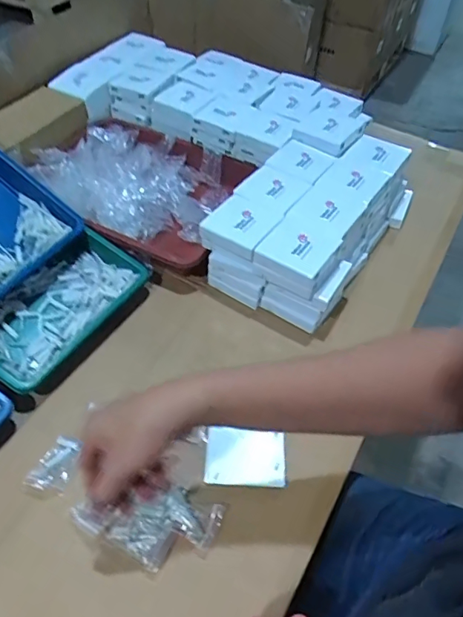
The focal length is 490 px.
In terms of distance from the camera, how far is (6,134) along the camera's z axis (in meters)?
0.782

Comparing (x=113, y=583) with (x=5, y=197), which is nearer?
(x=113, y=583)

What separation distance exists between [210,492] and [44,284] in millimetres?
351

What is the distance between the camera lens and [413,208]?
3.366ft

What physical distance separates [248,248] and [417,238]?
648 mm

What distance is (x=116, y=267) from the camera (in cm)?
68.7

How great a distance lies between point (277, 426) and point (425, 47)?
98.16 inches

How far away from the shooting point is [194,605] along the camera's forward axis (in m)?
0.455

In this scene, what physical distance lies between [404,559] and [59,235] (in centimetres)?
56.1

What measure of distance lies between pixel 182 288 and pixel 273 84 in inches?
16.16

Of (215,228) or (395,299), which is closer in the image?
(215,228)

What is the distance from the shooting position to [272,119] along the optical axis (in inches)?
30.65

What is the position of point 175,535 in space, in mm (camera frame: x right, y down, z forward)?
(-54, 221, 479)

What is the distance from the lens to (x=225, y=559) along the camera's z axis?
0.480 m

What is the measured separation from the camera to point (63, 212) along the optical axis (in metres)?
0.686

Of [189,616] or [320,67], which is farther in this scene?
[320,67]

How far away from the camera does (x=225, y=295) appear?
0.699 metres

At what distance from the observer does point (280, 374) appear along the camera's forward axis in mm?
407

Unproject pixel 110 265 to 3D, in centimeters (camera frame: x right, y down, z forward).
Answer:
(-16.8, -6.0, 68.7)

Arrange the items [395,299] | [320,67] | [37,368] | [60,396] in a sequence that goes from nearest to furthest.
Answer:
[37,368]
[60,396]
[395,299]
[320,67]

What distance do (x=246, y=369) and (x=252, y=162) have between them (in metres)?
0.472

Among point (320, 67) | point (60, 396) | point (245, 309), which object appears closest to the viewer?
point (245, 309)

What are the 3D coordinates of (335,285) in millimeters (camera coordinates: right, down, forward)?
(136, -29, 642)
